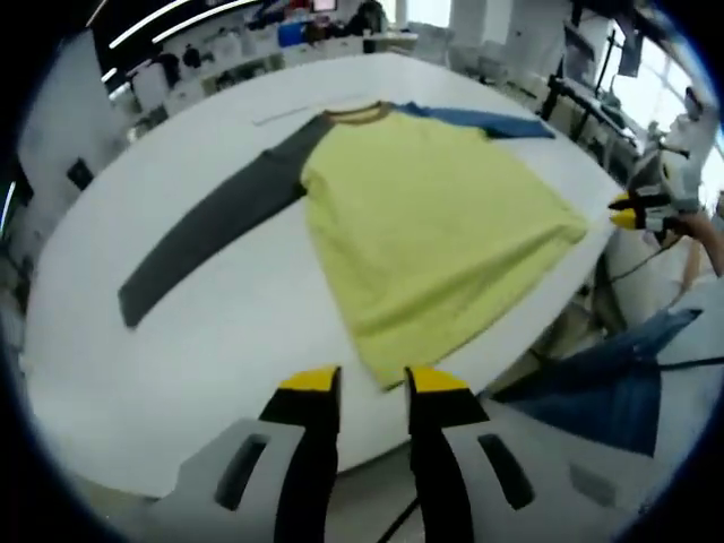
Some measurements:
Q1. Check: the point at column 270, row 265 nearer than 4.6 inches to camera? Write 1 for yes and 0 for no.
A1. 0

Q2. Which one's nearer, the point at column 229, row 95 or the point at column 287, row 292?
A2. the point at column 287, row 292

Q3. If I'm looking through this camera, how far away is the point at column 534, row 324, in inches? A rough figure will do. Say it as you would aloud.
A3. eight inches

Q4. Tell me how far into the scene the point at column 438, row 117 sits, measured from the camera. Answer in inches. A rough figure will do. Say it as you would aloud.
A4. sixteen inches

Q5. Depth to the point at column 348, row 456, please. Answer in inches. A rough figure will do. Say it as you would aloud.
A5. six inches

Q6. Is the point at column 414, row 65 less than 60 inches out from the lens? Write 1 for yes and 0 for no.
A6. 1

